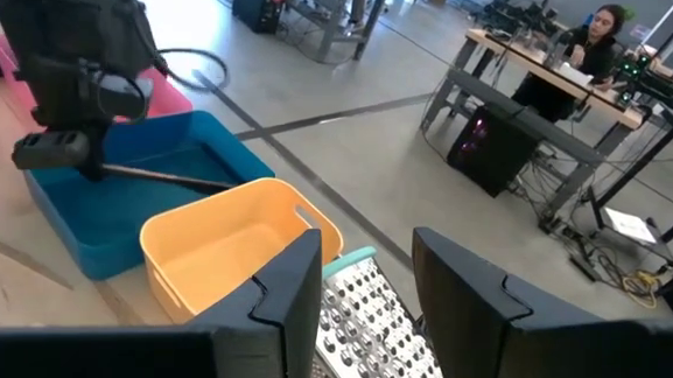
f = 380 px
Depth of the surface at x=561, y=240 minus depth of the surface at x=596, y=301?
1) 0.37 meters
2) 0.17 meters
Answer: 1
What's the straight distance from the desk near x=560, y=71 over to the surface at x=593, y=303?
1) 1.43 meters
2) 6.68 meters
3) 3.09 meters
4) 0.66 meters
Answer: 1
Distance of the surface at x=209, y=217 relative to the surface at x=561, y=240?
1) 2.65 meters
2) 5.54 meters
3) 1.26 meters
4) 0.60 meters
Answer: 1
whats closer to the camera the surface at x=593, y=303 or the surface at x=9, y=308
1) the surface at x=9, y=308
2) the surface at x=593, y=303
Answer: 1
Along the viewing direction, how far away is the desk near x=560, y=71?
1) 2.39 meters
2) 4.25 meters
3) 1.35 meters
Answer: 1
